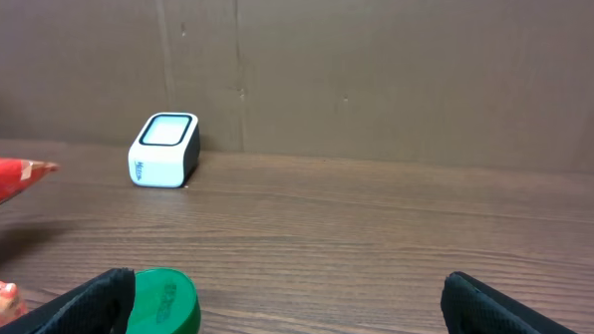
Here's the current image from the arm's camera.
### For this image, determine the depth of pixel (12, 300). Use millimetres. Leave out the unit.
256

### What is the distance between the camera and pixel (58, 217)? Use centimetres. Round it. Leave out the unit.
43

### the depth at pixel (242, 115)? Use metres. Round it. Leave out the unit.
0.62

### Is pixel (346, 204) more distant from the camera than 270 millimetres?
Yes

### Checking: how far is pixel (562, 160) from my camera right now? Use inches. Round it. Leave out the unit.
23

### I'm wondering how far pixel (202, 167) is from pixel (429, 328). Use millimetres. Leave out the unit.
431

